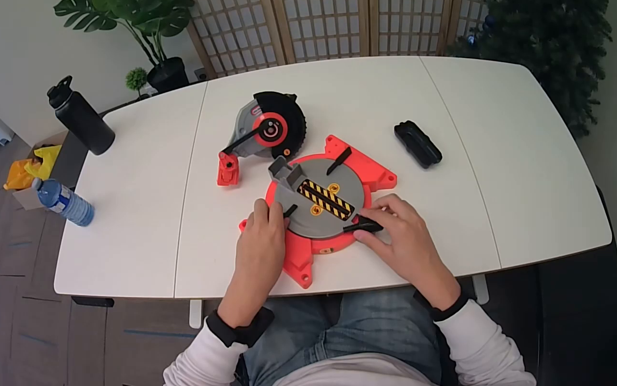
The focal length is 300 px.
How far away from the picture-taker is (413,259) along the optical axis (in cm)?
37.5

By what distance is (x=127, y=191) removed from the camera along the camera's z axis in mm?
640

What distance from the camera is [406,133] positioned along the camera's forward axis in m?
0.593

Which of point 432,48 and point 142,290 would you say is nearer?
point 142,290

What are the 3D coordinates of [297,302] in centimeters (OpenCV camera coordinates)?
(-2.3, 23.4, 60.5)

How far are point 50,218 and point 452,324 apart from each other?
254.4cm

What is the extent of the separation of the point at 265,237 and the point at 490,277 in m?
1.262

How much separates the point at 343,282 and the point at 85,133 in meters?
0.790

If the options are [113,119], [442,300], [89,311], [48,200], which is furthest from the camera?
[89,311]

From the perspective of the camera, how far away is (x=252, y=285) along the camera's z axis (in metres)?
0.385

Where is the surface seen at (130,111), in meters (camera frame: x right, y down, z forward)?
(-0.561, -0.279, 0.804)

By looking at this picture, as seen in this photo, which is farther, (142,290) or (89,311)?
(89,311)

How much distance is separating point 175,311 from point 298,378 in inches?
43.05

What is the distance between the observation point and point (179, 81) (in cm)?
125.5

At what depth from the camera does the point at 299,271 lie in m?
0.459

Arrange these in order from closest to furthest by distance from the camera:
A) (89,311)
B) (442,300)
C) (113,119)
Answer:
(442,300) < (113,119) < (89,311)

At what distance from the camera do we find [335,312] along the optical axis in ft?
2.195

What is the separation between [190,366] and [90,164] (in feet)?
2.315

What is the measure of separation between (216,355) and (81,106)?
0.738m

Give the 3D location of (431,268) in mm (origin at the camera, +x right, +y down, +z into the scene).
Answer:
(170, 99, 373)

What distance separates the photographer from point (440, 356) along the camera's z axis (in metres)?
0.526

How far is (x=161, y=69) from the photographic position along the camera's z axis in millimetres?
1163

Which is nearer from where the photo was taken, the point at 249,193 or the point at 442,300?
the point at 442,300
